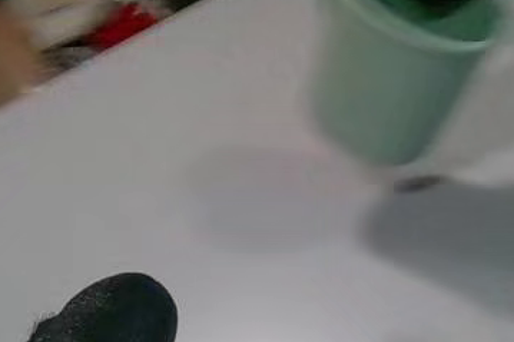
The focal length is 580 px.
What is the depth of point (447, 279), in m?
0.296
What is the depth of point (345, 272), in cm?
31.2
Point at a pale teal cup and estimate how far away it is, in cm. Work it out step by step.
Position in the image: (395, 63)
Edge pixels: (324, 12), (461, 95)
Apparent size = sqrt((461 - 324)**2 + (95 - 12)**2) = 160 px
Real size ~ 7.0 cm
Distance from the camera = focal length * real size / apparent size = 580 * 7.0 / 160 = 25.4 cm
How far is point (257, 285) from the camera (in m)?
0.316
